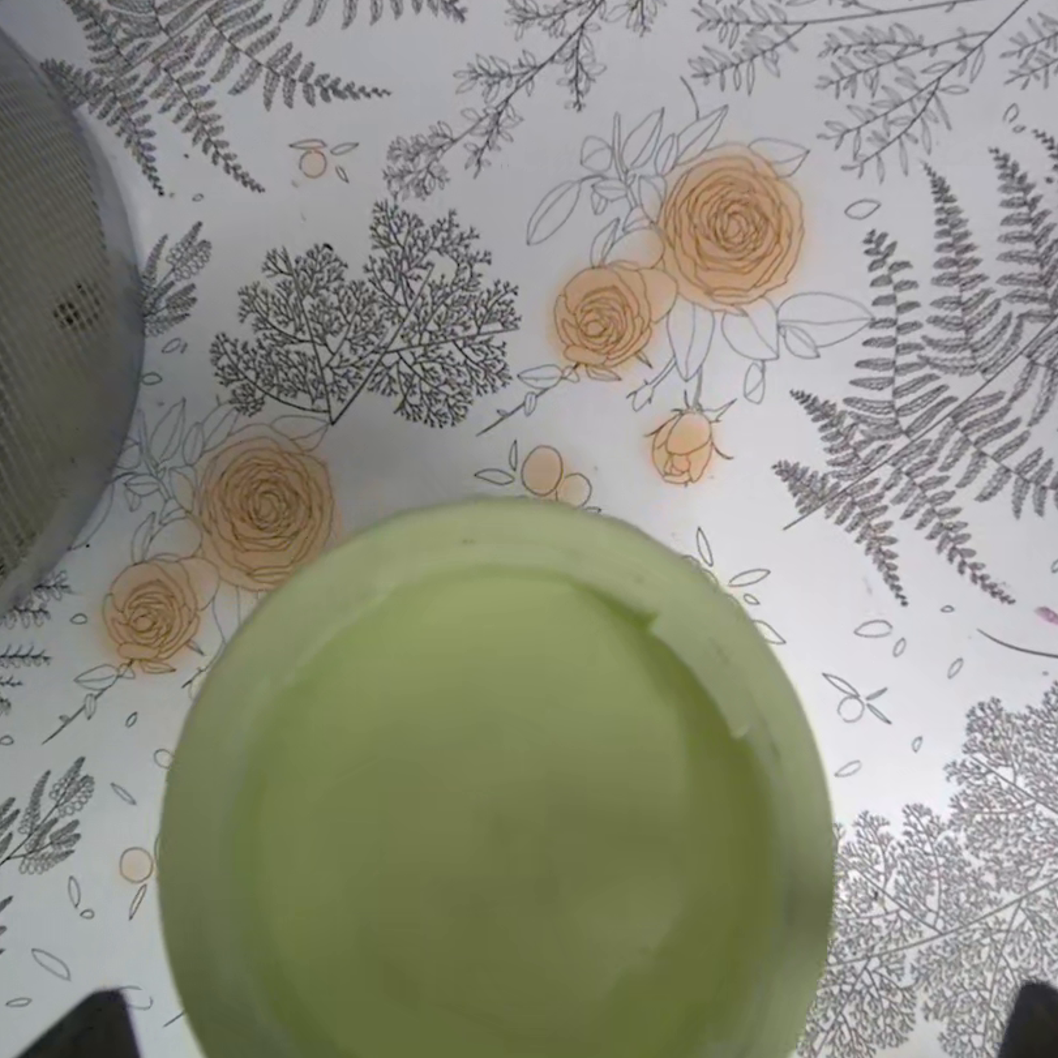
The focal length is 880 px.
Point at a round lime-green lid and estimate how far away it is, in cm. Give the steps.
Location: (496, 860)
Edge pixels: (158, 885), (835, 852)
Size in pixels = sqrt((835 - 158)^2 + (885 - 852)^2) = 678 px
Physical size: about 7.9 cm
Depth = focal length * physical size / size in pixels = 880 * 7.9 / 678 = 10.3 cm
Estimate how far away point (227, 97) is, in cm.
24.6
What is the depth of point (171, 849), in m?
0.104
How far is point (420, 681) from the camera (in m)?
0.104
